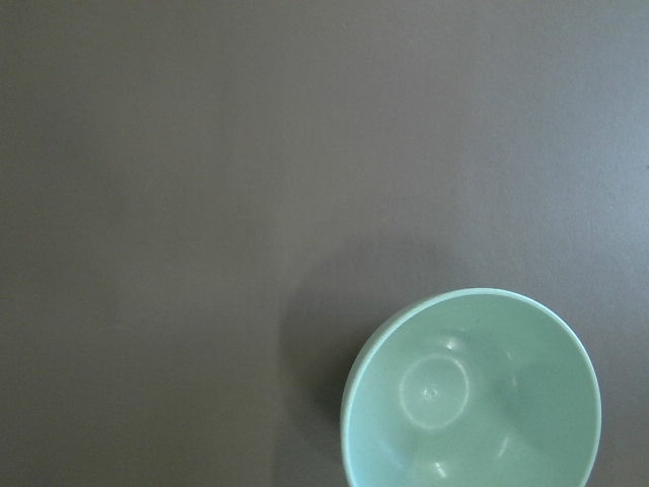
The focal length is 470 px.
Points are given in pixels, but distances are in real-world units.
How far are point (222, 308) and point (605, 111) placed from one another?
0.262m

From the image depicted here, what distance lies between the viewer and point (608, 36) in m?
0.293

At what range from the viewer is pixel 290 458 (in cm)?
26.1

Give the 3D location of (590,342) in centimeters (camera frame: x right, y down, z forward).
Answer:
(16.6, 6.0, 29.4)

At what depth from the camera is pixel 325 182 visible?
26.2 cm

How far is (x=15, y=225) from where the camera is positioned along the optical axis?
0.234 m

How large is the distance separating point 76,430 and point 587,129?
1.109ft

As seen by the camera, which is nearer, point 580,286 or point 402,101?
point 402,101

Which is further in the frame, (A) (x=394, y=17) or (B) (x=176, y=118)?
(A) (x=394, y=17)

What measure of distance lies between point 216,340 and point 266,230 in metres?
0.064

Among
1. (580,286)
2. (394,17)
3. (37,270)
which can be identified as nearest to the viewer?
(37,270)

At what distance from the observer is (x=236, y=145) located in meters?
0.253

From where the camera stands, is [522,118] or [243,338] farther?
[522,118]

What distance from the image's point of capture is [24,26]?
9.18 inches

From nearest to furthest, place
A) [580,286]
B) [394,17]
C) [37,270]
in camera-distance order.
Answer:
[37,270] < [394,17] < [580,286]

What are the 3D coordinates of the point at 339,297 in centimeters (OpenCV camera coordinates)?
(0.8, 2.9, 26.5)

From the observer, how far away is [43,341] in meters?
0.237

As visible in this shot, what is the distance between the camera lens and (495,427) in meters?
0.254

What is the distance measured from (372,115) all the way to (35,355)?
0.217m

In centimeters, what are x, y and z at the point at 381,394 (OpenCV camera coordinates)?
(3.0, 7.8, 24.9)

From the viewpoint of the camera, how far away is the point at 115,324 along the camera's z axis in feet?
0.798

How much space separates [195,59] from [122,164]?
0.067 metres

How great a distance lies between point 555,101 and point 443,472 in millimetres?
225
